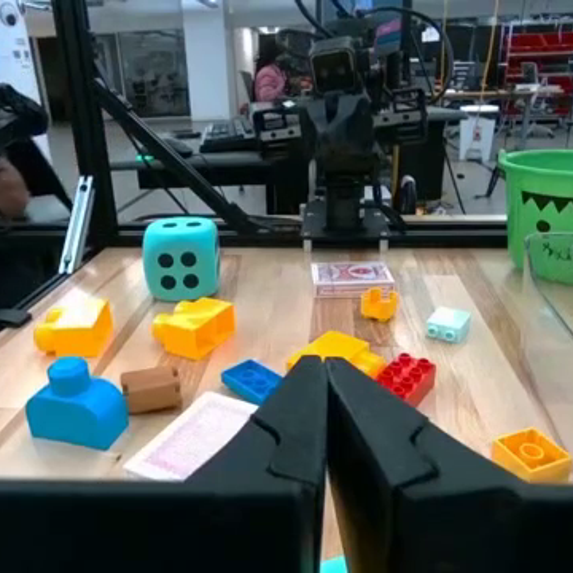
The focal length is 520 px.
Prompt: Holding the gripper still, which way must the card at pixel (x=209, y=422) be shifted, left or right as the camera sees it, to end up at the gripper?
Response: right

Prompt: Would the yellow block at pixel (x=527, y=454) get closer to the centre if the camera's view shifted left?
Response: no

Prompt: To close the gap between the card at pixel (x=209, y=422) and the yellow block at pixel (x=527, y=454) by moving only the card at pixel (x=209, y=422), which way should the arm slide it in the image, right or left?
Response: right

